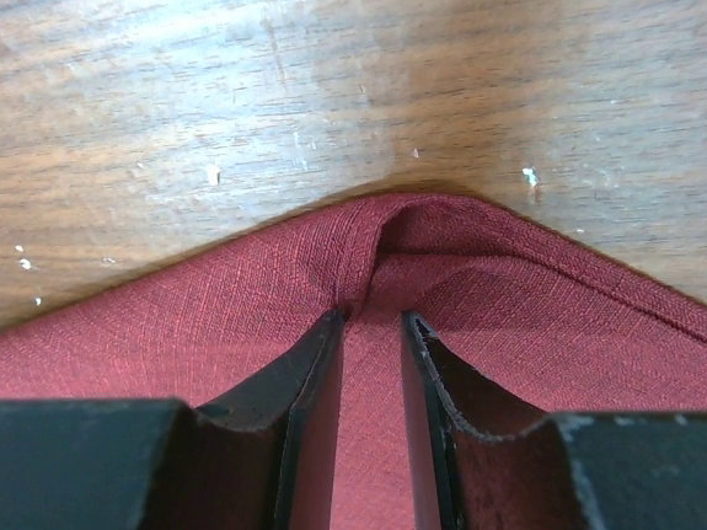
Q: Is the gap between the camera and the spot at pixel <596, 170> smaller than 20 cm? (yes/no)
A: yes
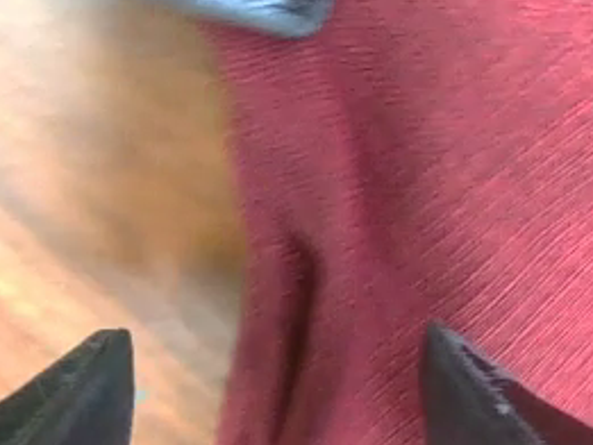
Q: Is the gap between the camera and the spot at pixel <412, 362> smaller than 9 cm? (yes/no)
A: no
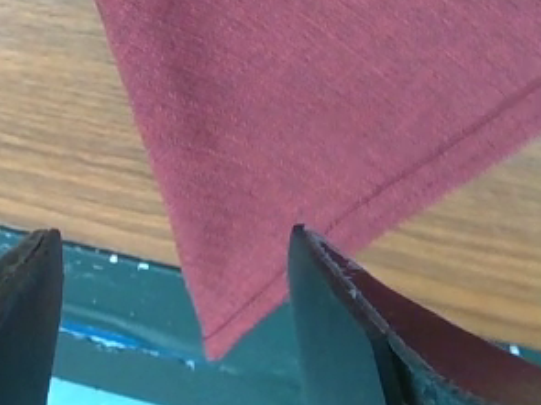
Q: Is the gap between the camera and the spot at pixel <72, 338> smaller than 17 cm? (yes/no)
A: no
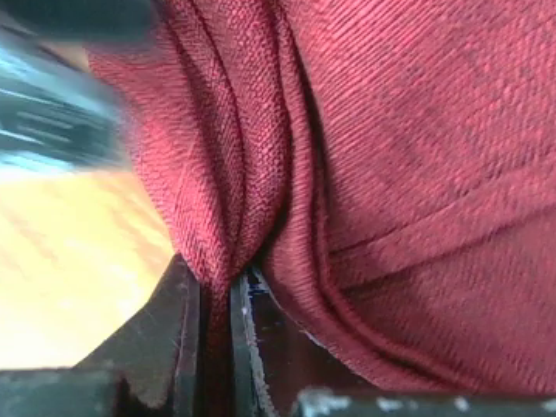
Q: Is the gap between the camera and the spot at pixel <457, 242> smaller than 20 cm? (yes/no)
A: yes
